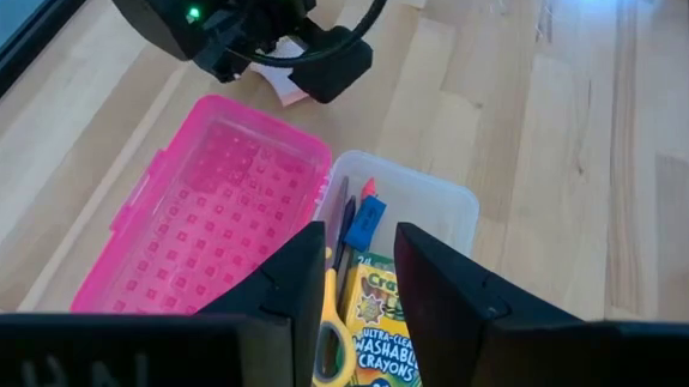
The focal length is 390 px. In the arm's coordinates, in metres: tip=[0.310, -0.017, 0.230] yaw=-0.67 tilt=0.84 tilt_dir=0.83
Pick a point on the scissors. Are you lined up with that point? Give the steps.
Scissors: pixel (331, 326)
Spot straight below the gripper: (317, 331)
Error right in the picture ≈ 0.008 m
Error up in the picture ≈ -0.001 m
Picture right, in the arm's axes = (cos(yaw), sin(yaw)) = (cos(-0.67), sin(-0.67)) = (0.784, -0.621)
Picture up, in the arm's axes = (-sin(yaw), cos(yaw)) = (0.621, 0.784)
Move = error right * picture right + error up * picture up = 0.008 * (0.784, -0.621) + (-0.001) * (0.621, 0.784) = (0.006, -0.006) m
Goal = tip + move = (0.310, -0.017) + (0.006, -0.006) = (0.316, -0.023) m
Distance to move = sqrt(0.006^2 + (-0.006)^2) = 0.008 m
Lined up (within 0.02 m)? 0.008 < 0.02, so yes
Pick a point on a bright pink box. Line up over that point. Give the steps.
Bright pink box: pixel (222, 199)
Spot straight below the gripper: (317, 331)
Error right in the picture ≈ -0.087 m
Error up in the picture ≈ 0.108 m
Picture right, in the arm's axes = (cos(yaw), sin(yaw)) = (cos(-0.67), sin(-0.67)) = (0.784, -0.621)
Picture up, in the arm's axes = (-sin(yaw), cos(yaw)) = (0.621, 0.784)
Move = error right * picture right + error up * picture up = -0.087 * (0.784, -0.621) + 0.108 * (0.621, 0.784) = (-0.001, 0.139) m
Goal = tip + move = (0.310, -0.017) + (-0.001, 0.139) = (0.309, 0.122) m
Distance to move = sqrt((-0.001)^2 + 0.139^2) = 0.139 m
Lined up to begin with (within 0.02 m)? 0.139 >= 0.02, so no
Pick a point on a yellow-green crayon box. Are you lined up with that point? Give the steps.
Yellow-green crayon box: pixel (387, 367)
Spot straight below the gripper: (317, 331)
Error right in the picture ≈ 0.048 m
Error up in the picture ≈ -0.028 m
Picture right, in the arm's axes = (cos(yaw), sin(yaw)) = (cos(-0.67), sin(-0.67)) = (0.784, -0.621)
Picture up, in the arm's axes = (-sin(yaw), cos(yaw)) = (0.621, 0.784)
Move = error right * picture right + error up * picture up = 0.048 * (0.784, -0.621) + (-0.028) * (0.621, 0.784) = (0.020, -0.052) m
Goal = tip + move = (0.310, -0.017) + (0.020, -0.052) = (0.330, -0.069) m
Distance to move = sqrt(0.020^2 + (-0.052)^2) = 0.056 m
Lined up (within 0.02 m)? 0.056 >= 0.02, so no
